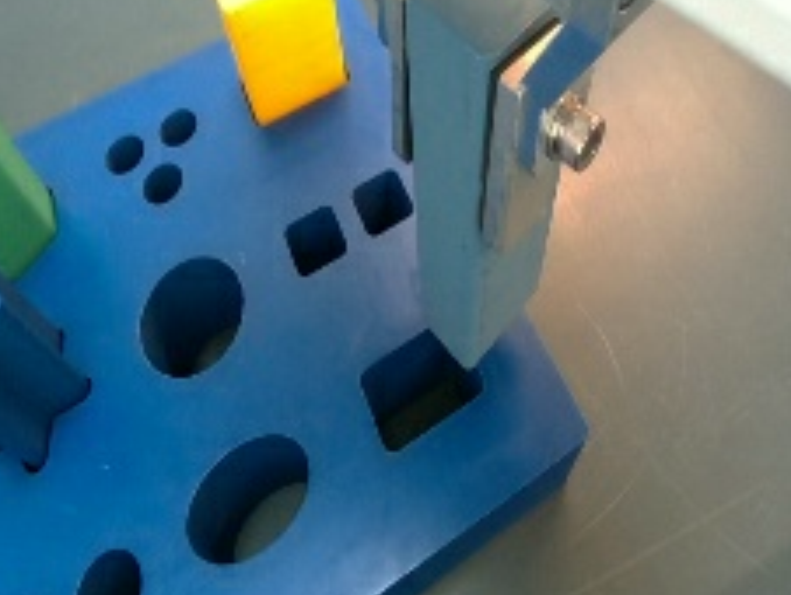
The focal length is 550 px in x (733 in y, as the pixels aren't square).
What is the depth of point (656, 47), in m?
0.356
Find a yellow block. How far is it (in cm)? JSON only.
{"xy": [278, 33], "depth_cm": 24.4}
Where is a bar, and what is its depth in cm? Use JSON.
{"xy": [460, 218], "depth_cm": 15.2}
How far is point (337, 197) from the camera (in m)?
0.251
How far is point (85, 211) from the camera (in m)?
0.252
